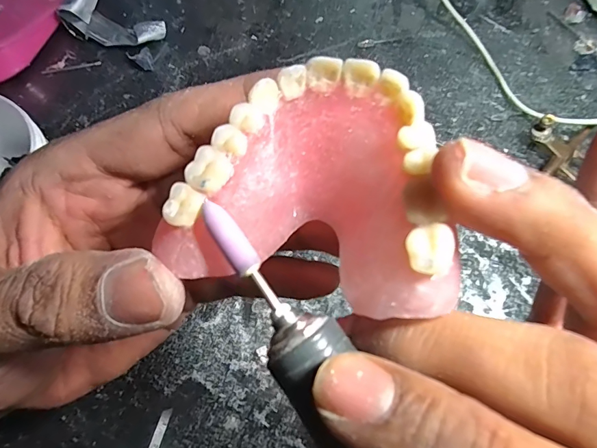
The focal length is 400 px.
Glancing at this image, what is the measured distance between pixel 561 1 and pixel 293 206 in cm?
41.5

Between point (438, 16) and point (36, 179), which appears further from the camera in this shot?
point (438, 16)

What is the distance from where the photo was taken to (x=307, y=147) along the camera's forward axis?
95mm

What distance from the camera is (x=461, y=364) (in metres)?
0.07

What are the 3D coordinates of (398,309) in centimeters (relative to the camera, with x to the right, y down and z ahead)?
(1.8, 1.6, 7.3)

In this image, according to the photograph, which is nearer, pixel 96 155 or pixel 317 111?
pixel 317 111

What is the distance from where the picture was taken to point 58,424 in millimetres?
207

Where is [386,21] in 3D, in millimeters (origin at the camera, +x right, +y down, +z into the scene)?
(76, -176, 346)

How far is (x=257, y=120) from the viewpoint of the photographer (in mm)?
91

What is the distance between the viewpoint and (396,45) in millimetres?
335

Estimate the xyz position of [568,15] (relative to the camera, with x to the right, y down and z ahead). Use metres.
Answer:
(0.240, -0.185, 0.353)

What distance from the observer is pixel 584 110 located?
315 millimetres

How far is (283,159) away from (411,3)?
0.34 meters

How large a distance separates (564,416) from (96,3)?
0.38 meters

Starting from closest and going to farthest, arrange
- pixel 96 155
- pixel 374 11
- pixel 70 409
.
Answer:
pixel 96 155, pixel 70 409, pixel 374 11

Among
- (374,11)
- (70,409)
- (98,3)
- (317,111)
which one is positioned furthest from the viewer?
(374,11)

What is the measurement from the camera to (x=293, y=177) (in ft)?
0.31

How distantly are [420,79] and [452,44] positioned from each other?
0.167ft

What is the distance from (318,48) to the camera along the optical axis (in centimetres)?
32.7

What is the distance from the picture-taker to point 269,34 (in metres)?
0.33

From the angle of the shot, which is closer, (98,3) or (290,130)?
(290,130)

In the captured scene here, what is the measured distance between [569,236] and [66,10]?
14.17 inches
